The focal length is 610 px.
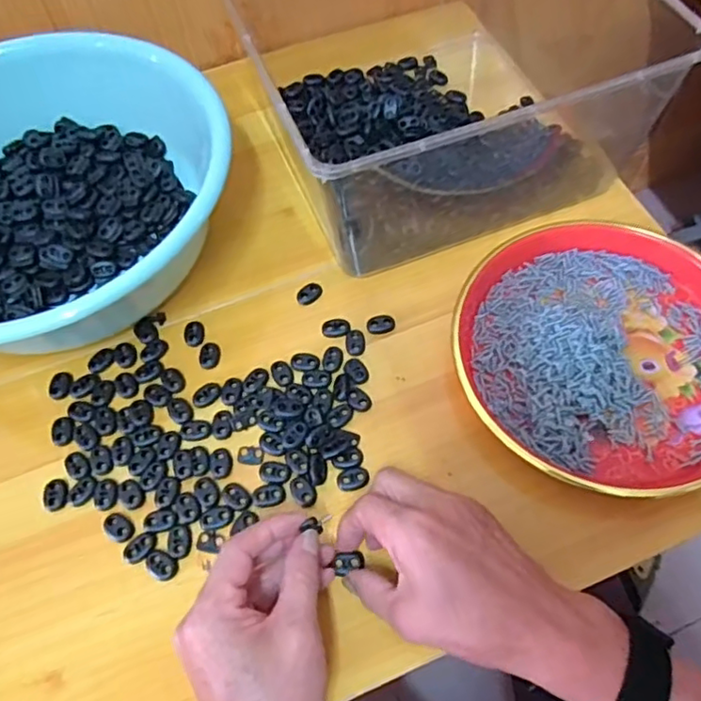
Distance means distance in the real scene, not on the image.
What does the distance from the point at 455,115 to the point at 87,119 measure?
0.330 m

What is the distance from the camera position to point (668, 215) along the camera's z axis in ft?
3.539

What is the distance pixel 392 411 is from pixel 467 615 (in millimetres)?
162

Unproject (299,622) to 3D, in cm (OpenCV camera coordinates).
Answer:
(-2.7, 14.4, 32.3)

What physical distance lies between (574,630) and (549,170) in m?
0.376

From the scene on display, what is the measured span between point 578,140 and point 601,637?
1.385 feet

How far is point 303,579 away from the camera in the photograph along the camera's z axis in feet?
1.115

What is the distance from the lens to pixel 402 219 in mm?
480

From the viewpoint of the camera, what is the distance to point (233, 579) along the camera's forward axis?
32.3 cm

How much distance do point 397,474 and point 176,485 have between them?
0.155m

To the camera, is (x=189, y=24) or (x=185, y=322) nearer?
(x=185, y=322)

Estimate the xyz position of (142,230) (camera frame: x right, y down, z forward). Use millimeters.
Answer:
(-172, -100, 513)

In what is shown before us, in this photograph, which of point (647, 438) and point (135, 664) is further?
point (647, 438)

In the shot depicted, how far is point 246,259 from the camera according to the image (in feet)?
1.695

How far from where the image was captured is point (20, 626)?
1.237 ft

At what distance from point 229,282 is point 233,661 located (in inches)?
11.63

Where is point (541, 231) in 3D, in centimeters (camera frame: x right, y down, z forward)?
(15.4, -9.5, 48.7)

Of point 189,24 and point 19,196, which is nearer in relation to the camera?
point 19,196

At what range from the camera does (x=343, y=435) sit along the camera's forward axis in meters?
0.425

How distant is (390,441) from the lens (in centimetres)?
43.1

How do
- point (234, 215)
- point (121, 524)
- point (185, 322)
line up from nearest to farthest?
point (121, 524) → point (185, 322) → point (234, 215)

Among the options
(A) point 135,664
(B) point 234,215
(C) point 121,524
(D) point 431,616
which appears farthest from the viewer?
(B) point 234,215

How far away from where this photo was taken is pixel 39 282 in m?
0.488
